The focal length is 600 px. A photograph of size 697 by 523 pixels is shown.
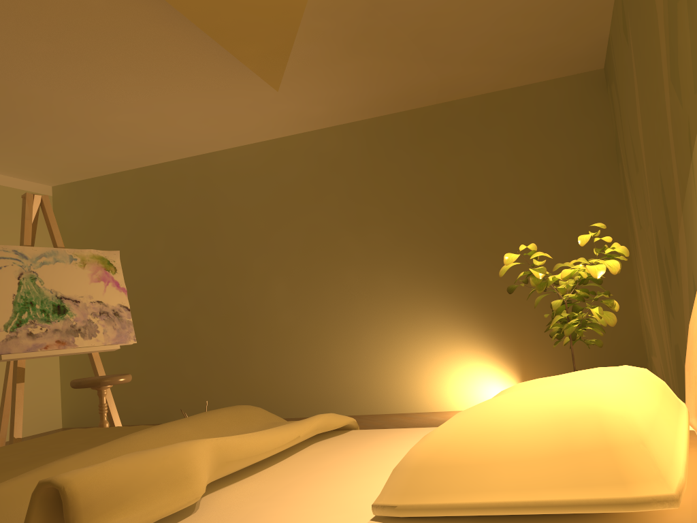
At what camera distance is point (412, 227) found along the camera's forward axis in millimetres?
4806

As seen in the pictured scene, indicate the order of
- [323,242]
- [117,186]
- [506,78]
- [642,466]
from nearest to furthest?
[642,466], [506,78], [323,242], [117,186]

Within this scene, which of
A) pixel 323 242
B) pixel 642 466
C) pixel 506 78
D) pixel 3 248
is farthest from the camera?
pixel 323 242

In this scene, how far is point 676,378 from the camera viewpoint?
3.03 metres

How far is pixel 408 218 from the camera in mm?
4819

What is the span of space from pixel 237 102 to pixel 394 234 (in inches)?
62.1

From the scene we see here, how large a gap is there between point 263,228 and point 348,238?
79cm

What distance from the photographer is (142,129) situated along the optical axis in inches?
187

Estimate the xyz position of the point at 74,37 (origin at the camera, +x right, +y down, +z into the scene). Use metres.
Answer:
(-1.48, -1.21, 3.27)

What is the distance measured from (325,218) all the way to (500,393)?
3798 mm

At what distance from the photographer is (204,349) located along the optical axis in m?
5.38

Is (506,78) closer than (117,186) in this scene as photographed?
Yes

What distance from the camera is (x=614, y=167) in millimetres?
4328

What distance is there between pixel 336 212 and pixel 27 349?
8.14ft

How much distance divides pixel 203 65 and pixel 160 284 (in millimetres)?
2473

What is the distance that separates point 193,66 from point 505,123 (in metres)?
2.33

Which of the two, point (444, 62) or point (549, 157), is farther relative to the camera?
point (549, 157)

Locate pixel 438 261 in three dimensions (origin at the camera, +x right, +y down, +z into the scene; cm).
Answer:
(70, 0, 471)

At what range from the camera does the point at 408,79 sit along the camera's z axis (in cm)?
426

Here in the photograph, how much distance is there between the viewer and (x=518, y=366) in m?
4.46

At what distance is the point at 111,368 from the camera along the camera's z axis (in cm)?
571

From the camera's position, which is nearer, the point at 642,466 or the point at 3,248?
the point at 642,466

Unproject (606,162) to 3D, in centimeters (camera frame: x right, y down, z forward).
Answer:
(186, -71, 435)
